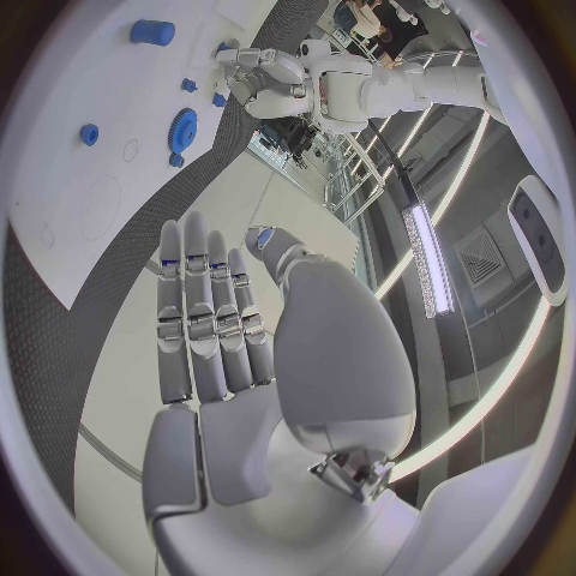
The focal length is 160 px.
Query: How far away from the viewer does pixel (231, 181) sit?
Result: I'd say 126 cm.
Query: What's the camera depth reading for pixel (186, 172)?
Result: I'd estimate 29 cm.
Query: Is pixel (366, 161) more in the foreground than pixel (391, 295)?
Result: Yes
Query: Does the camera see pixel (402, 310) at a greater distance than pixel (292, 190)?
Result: Yes
